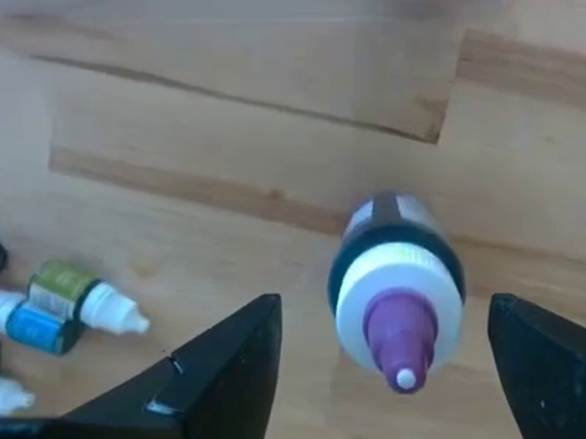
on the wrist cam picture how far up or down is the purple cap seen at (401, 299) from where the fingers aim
up: 1cm
